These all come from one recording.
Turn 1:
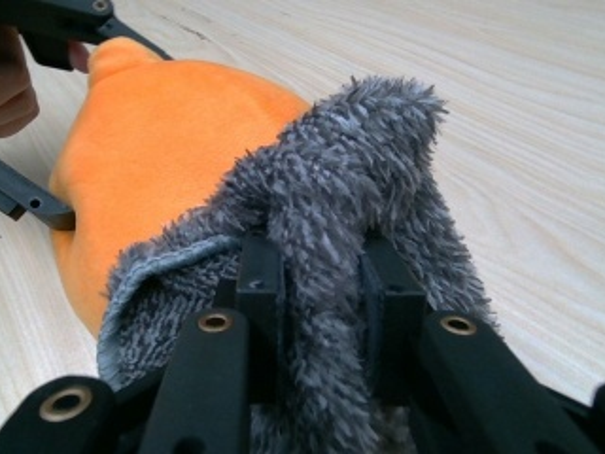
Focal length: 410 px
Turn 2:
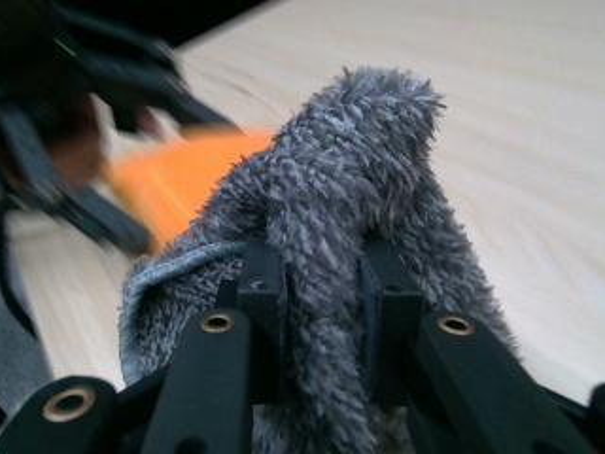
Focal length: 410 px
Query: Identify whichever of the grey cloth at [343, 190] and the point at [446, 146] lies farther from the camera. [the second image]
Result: the point at [446, 146]
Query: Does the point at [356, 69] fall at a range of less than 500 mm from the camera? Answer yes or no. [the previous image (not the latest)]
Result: yes
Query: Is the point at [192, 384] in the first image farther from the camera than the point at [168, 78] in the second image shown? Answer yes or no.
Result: no
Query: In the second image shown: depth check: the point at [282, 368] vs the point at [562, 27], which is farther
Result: the point at [562, 27]
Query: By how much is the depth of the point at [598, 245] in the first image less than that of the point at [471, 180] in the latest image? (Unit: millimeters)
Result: 64 mm
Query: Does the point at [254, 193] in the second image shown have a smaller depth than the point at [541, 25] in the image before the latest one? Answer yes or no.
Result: yes
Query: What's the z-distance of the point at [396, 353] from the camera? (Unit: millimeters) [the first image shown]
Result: approximately 73 mm
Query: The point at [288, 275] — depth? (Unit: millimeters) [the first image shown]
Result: approximately 80 mm
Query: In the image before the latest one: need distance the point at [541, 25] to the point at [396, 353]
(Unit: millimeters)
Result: approximately 347 mm
